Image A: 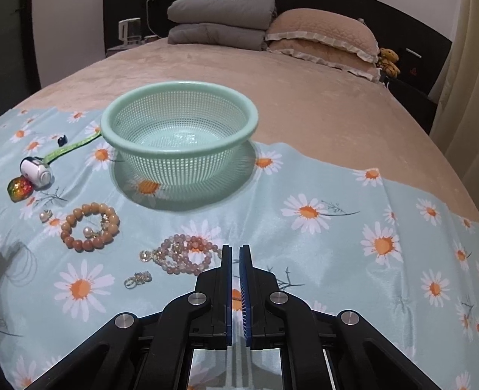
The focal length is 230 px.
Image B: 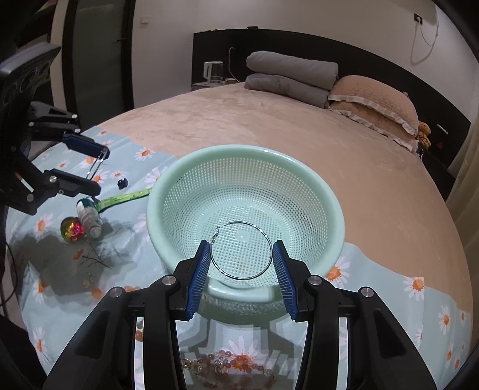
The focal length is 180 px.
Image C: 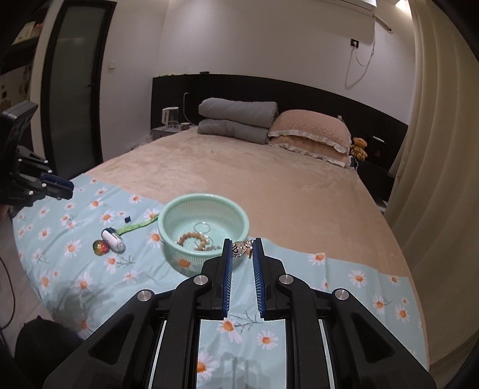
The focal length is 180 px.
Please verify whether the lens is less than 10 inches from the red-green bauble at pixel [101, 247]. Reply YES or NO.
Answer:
NO
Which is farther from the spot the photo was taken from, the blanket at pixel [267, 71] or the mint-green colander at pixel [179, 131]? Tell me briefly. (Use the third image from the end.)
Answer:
The blanket is more distant.
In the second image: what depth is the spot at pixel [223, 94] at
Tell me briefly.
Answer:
About 35.5 inches.
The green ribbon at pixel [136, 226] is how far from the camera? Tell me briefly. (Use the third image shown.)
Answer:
The depth is 17.5 inches.
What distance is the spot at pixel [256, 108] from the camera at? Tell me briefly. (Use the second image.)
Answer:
28.0 inches, roughly.
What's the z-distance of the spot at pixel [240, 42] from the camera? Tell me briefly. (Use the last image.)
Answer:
Somewhere near 55.1 inches.
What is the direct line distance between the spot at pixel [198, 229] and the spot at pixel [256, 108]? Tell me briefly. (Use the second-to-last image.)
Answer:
About 25.5 inches apart.
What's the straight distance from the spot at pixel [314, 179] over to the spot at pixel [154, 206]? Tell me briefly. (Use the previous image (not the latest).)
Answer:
Best guess: 7.5 inches.
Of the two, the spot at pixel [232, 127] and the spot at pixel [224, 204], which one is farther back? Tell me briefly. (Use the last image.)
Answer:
The spot at pixel [232, 127].
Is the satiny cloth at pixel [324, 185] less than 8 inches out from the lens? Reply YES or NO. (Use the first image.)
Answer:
NO
